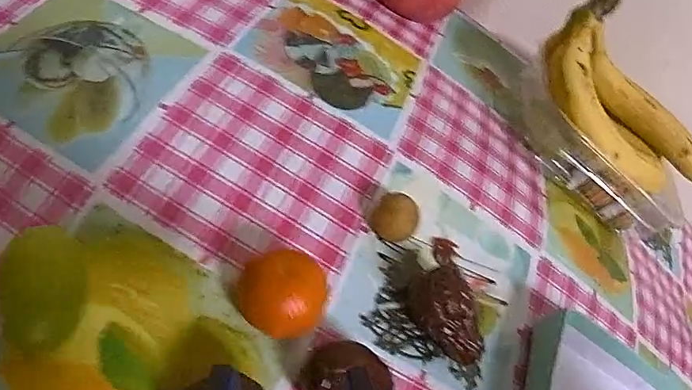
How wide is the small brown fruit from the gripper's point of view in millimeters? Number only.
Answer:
26
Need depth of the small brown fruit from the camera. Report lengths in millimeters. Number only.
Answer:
248
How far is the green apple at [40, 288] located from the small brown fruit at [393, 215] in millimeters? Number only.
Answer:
173
